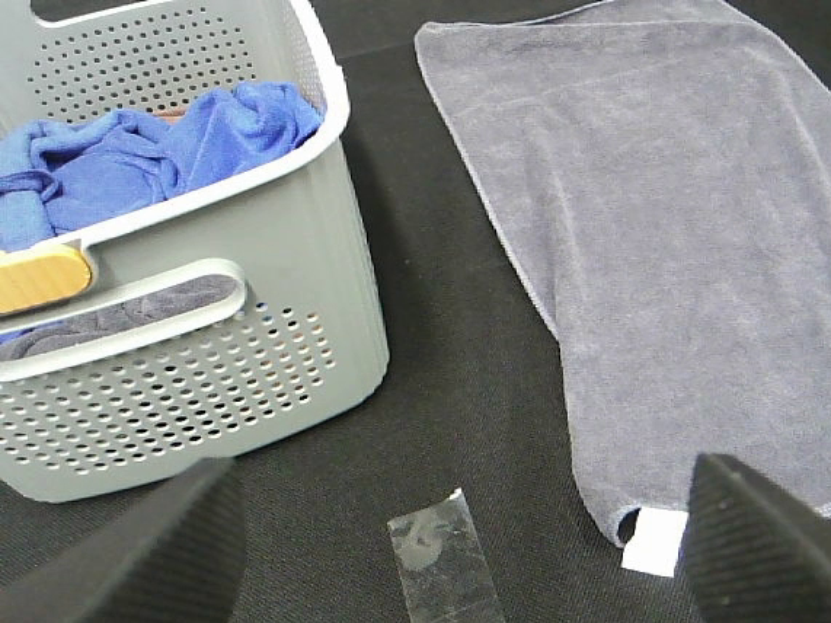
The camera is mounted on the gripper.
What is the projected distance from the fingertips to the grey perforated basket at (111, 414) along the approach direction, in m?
0.221 m

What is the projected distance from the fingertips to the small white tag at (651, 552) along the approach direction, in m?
0.201 m

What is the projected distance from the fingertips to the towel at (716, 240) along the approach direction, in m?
0.395 m

